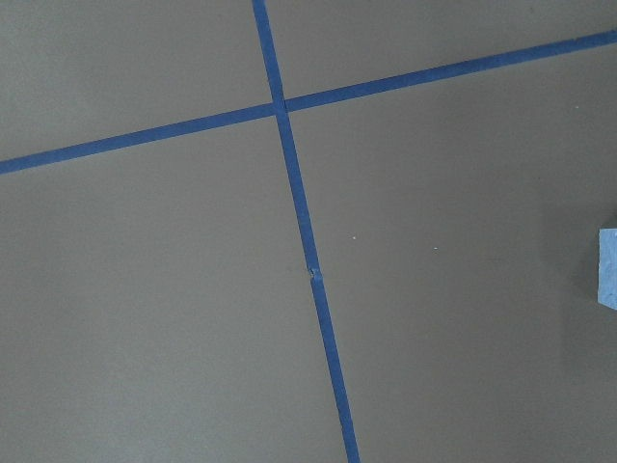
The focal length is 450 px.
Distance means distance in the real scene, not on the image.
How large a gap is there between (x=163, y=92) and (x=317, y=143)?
0.427 ft

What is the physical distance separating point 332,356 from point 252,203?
0.144m

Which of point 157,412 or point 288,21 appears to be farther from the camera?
point 157,412

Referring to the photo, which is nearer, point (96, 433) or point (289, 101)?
point (289, 101)

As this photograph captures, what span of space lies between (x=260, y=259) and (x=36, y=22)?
0.860 ft

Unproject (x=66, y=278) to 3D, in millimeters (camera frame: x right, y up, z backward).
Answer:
(-203, -37, -374)

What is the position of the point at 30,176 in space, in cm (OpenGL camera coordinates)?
(-22.9, 4.8, -36.7)

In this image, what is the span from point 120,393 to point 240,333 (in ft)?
0.380

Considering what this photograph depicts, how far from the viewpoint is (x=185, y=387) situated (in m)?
0.380

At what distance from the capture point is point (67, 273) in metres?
0.374

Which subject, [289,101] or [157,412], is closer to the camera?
[289,101]

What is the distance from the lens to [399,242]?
36.5 centimetres

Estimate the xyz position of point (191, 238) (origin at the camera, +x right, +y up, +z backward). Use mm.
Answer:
(-97, -4, -369)

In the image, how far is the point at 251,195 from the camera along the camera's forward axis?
1.197 feet

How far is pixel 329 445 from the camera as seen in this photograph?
15.00 inches

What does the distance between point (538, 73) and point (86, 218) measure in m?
0.381

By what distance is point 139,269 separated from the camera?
0.372 meters

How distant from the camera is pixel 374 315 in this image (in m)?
0.371

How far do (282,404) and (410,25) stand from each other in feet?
1.066

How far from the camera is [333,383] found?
0.377 meters

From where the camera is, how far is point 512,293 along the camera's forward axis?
0.367 metres
